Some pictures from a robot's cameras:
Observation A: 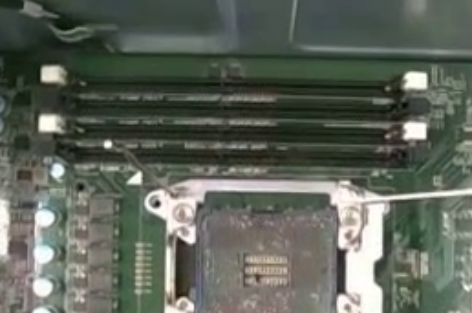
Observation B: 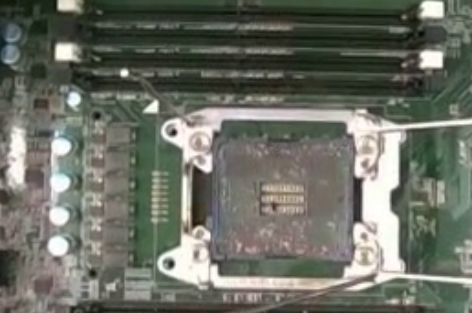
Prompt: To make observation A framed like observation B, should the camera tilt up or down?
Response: down

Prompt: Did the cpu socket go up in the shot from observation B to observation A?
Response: no

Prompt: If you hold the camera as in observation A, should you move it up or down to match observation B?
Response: down

